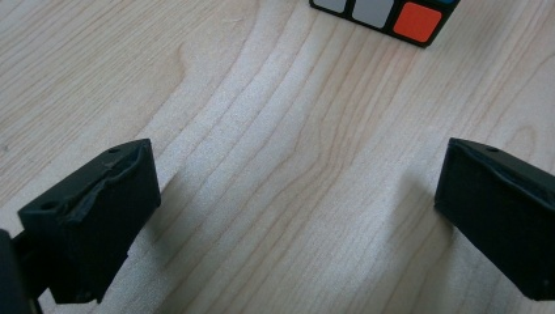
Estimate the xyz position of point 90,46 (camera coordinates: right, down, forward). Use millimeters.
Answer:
(-79, -47, 120)

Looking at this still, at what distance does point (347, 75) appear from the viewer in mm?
115

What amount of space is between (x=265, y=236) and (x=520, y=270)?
6.4cm

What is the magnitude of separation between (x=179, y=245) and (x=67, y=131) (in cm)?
6.2

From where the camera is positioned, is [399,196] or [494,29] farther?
[494,29]

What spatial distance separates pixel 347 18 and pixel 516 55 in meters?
0.072

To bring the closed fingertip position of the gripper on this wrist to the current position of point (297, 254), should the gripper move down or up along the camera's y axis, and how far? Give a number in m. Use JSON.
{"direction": "down", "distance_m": 0.029}

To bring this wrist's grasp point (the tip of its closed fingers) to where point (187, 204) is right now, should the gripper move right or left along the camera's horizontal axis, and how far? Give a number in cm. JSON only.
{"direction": "left", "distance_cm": 4.0}

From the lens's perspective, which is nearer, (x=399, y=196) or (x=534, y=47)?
(x=399, y=196)

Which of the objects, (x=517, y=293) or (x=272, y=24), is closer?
(x=517, y=293)

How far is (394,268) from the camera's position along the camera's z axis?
88 millimetres

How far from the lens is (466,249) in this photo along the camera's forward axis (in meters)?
0.089

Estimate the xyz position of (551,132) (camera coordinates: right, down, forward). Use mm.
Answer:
(102, -9, 105)

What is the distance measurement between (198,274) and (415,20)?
12.2 centimetres

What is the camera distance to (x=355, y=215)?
0.094 metres

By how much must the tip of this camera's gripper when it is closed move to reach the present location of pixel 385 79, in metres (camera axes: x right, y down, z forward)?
(0.034, -0.033, 0.003)

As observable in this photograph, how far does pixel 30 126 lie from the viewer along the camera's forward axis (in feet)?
0.344

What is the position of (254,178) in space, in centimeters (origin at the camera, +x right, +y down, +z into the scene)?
(-0.8, 0.7, 9.8)

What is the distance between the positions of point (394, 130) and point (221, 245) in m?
0.074

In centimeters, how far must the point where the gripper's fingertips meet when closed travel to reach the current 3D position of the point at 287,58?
4.4

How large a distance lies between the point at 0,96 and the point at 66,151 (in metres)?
0.039

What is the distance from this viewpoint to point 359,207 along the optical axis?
0.095 meters

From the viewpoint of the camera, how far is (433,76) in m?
0.115

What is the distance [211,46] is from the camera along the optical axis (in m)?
0.120

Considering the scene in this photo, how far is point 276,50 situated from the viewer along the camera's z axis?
4.70 inches
